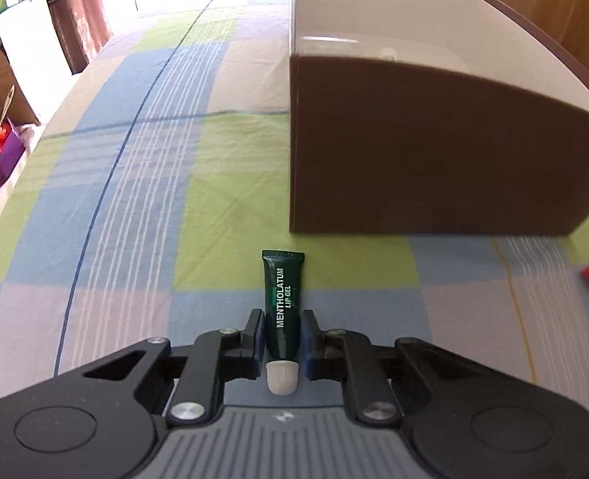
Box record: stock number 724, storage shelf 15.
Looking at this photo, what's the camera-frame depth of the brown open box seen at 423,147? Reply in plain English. Approximately 13.8 cm.
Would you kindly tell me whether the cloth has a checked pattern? Yes, it does
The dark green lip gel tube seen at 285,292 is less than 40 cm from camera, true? yes
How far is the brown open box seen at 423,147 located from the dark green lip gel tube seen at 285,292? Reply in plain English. Around 9.4 cm.
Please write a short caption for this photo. A gripper reaches around a small tube of Mentholatum lip gel near a brown box.
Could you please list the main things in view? Lip gel tube, box, checked tablecloth, gripper
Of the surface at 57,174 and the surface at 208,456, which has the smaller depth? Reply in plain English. The surface at 208,456 is nearer the lens.
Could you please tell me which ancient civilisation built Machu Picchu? The Inca
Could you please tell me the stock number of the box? 724
